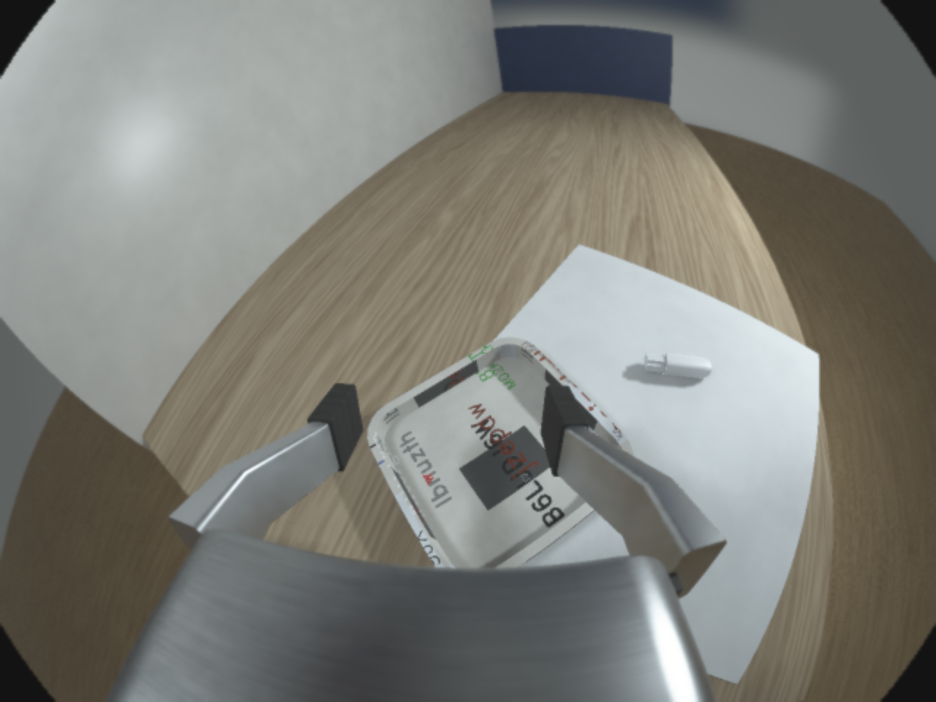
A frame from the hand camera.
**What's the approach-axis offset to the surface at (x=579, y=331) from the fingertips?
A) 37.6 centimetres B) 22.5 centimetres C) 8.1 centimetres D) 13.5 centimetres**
D

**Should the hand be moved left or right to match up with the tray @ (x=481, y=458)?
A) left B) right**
B

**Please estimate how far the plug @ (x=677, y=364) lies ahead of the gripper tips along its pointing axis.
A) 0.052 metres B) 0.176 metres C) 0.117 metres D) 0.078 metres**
D

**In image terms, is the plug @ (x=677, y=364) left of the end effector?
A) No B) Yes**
A

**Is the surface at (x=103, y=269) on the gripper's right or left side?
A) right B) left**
B

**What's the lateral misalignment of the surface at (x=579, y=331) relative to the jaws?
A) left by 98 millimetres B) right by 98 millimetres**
B

